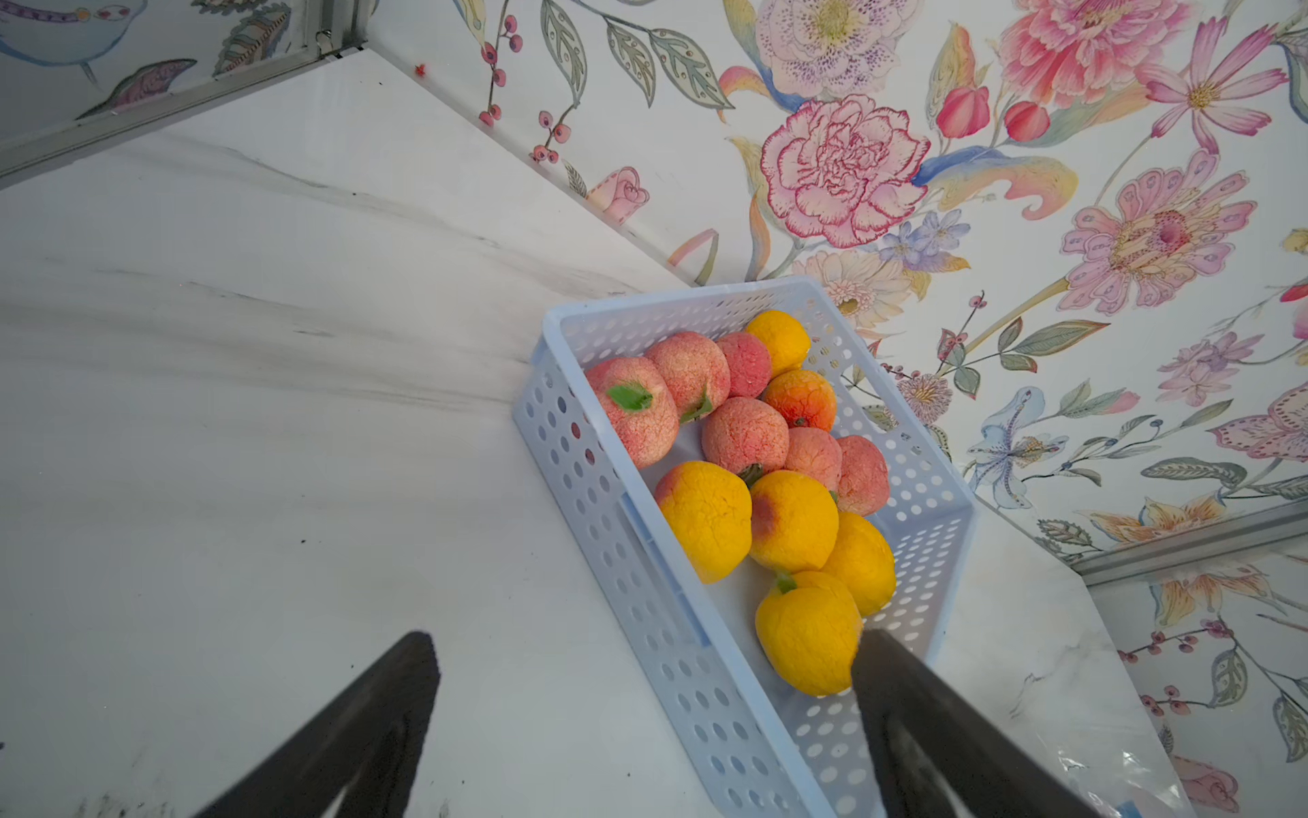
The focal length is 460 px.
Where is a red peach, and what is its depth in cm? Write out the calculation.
Pixel: (629, 384)
Endpoints: (613, 359), (666, 454)
Size in the image = sqrt((666 - 613)^2 + (454 - 359)^2) = 109 px
Actual size: about 6.0 cm
Distance from the camera = focal length * actual size / size in the image = 460 * 6.0 / 109 = 25.3 cm
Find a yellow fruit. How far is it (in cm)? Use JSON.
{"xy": [806, 620], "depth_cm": 25.6}
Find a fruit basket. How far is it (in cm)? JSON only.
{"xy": [774, 745], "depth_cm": 17.4}
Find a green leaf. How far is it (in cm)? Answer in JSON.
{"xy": [1051, 339], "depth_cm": 52.7}
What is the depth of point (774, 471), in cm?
33.0
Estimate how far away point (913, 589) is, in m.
0.325
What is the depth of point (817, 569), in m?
0.303
